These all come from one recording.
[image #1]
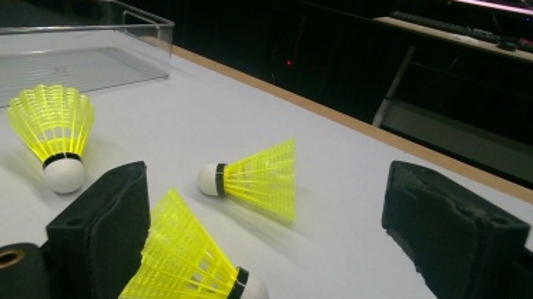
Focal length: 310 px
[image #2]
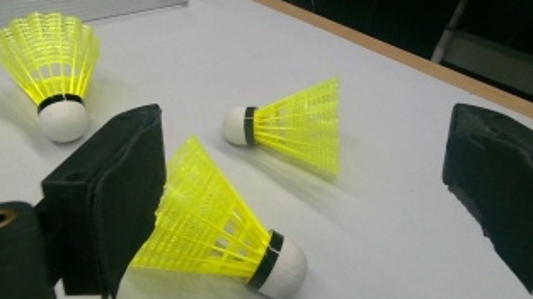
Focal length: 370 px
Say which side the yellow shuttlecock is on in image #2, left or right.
left
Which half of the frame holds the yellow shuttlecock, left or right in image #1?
left
